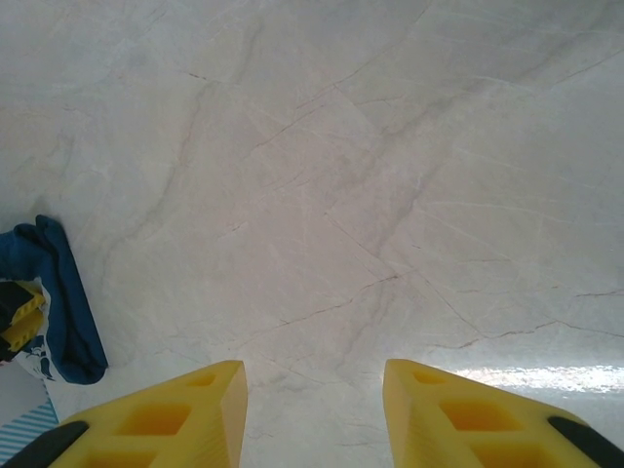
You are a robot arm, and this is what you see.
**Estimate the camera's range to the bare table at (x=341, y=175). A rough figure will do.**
9 in

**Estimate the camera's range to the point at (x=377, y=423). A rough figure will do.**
10 in

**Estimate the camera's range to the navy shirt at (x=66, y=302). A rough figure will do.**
17 in

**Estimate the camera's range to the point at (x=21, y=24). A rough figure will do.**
15 in

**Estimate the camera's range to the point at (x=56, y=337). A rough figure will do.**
17 in

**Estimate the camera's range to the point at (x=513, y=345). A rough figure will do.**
8 in

